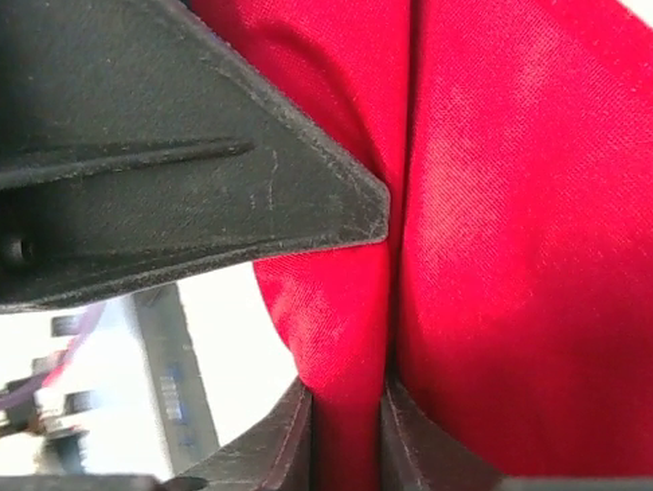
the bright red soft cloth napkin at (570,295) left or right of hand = right
